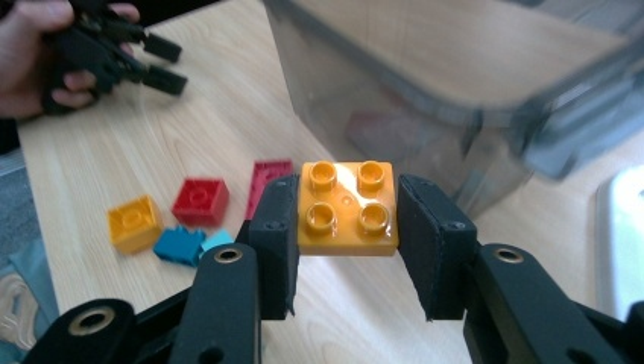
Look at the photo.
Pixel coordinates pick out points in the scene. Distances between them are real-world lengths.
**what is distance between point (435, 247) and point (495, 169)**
I'd say 12.9 centimeters.

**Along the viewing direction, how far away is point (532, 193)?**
Looks like 25.1 centimeters.

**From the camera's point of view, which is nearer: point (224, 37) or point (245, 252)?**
Point (245, 252), I think.

